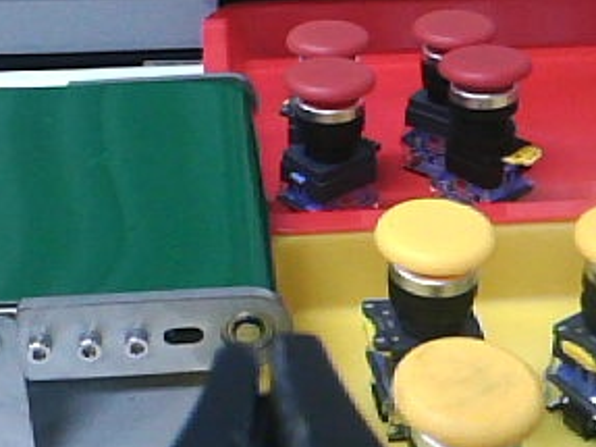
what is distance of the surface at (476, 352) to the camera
Estimated at 27.5 centimeters.

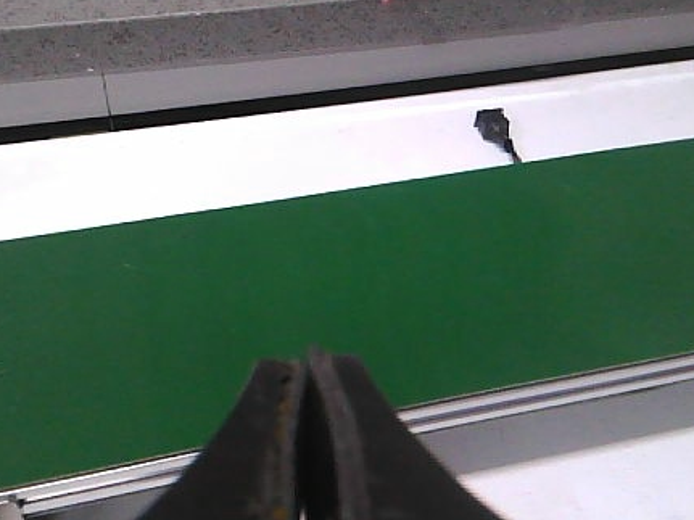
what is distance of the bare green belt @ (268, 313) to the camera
Estimated at 39.7 centimeters.

